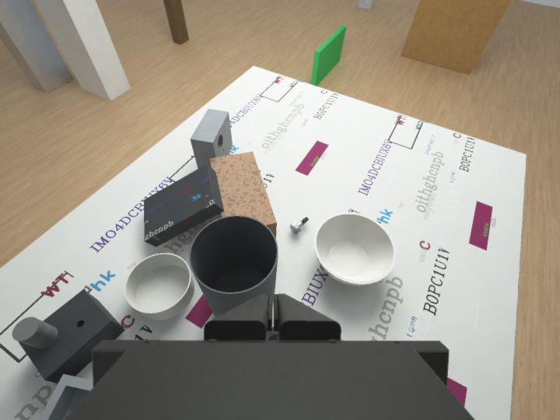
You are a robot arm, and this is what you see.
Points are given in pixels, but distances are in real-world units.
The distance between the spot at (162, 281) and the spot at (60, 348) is 10 cm.
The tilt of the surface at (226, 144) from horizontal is 90 deg.
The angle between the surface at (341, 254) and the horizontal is 0 deg.
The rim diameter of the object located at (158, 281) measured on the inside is 6 cm.
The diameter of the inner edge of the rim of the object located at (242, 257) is 7 cm.
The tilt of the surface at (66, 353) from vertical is 89 deg.
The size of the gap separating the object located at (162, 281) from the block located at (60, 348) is 2 cm.
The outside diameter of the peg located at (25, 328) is 2 cm.
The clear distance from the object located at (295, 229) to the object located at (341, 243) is 3 cm.
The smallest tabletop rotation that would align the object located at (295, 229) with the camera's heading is 44 deg.
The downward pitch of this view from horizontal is 53 deg.
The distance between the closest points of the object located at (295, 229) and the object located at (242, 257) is 7 cm.
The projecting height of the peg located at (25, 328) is 3 cm.
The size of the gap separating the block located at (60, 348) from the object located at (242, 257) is 9 cm.
